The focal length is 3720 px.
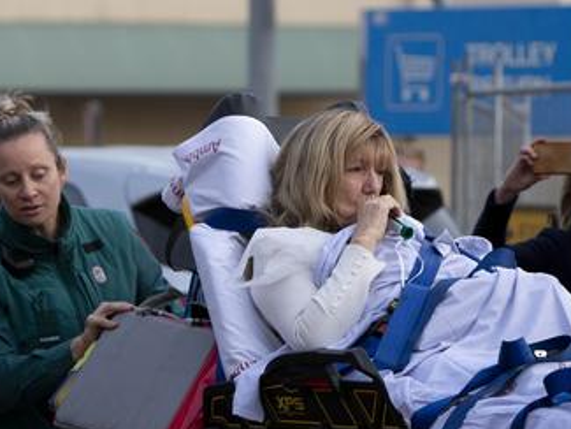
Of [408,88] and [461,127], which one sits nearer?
[461,127]

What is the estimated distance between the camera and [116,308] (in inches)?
404

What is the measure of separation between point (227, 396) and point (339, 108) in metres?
1.33

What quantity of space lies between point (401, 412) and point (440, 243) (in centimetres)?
125

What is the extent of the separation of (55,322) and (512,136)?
1035 centimetres

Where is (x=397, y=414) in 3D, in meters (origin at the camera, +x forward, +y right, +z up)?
(8.83, 0.27, -0.47)

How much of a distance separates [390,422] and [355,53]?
6188cm

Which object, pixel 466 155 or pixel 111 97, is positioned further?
pixel 111 97

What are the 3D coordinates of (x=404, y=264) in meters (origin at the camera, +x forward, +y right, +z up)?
(9.77, 0.31, -0.13)

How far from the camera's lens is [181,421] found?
9.62 metres

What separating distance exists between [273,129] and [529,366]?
2419 mm

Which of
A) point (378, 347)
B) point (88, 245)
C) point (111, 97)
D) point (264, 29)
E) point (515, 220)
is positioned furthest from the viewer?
point (111, 97)

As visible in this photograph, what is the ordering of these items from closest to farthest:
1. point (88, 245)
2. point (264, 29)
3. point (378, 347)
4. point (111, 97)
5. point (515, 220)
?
1. point (378, 347)
2. point (88, 245)
3. point (515, 220)
4. point (264, 29)
5. point (111, 97)

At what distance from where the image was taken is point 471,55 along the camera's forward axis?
23.9 meters

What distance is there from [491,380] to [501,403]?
186 mm

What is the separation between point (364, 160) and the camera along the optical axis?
10.1m

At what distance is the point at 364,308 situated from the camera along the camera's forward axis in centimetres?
959

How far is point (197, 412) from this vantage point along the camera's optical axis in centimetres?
966

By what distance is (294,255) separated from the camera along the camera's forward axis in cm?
969

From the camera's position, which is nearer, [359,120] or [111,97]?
[359,120]

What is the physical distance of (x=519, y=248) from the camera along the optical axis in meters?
12.6

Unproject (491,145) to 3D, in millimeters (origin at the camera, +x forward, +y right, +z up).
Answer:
(21015, 1162, 392)

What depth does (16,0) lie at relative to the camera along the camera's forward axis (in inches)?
2712
